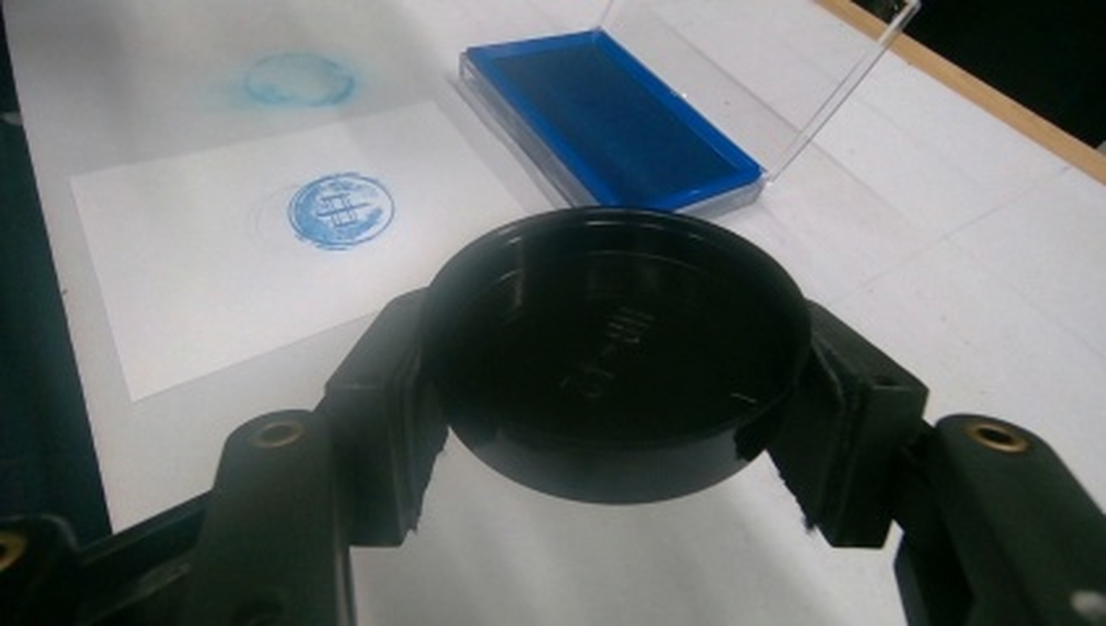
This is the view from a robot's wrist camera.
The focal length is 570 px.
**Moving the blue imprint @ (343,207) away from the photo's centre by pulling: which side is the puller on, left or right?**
Left.

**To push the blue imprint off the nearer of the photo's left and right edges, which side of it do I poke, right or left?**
Right.

